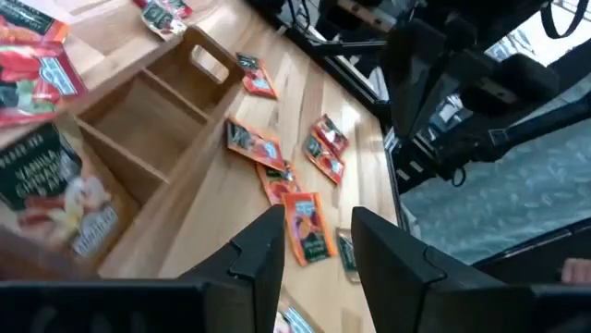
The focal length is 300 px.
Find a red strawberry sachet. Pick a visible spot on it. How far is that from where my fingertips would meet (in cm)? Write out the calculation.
Where the fingertips would meet: pixel (325, 222), depth ~ 11.0 cm
Red strawberry sachet: pixel (255, 144), depth ~ 34.4 cm
Ahead = object depth - fingertip depth = 34.4 - 11.0 = 23.4 cm
Right of the fingertips ~ -5.9 cm
Down from the fingertips ~ -4.8 cm
Distance = sqrt(ahead**2 + right**2 + down**2) = sqrt(23.4**2 + (-5.9)**2 + (-4.8)**2) = 24.6 cm
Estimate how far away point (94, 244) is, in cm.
17.3
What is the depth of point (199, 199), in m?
0.27
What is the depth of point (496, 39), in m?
0.23
